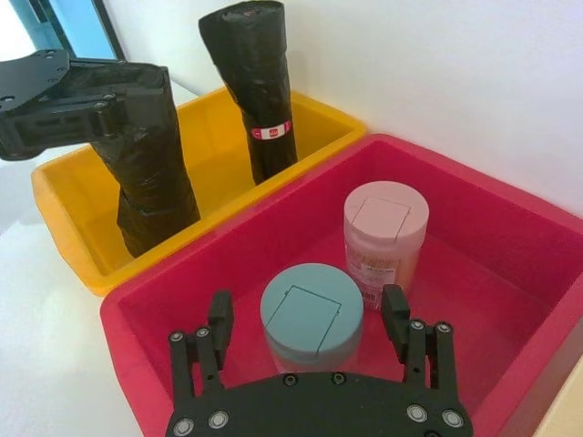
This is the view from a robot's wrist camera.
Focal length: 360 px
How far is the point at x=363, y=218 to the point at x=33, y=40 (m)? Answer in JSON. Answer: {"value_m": 1.762}
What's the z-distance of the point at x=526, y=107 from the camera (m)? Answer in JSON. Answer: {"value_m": 0.212}
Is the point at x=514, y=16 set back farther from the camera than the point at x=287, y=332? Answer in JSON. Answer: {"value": true}
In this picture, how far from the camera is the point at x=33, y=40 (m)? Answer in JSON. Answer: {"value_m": 1.413}
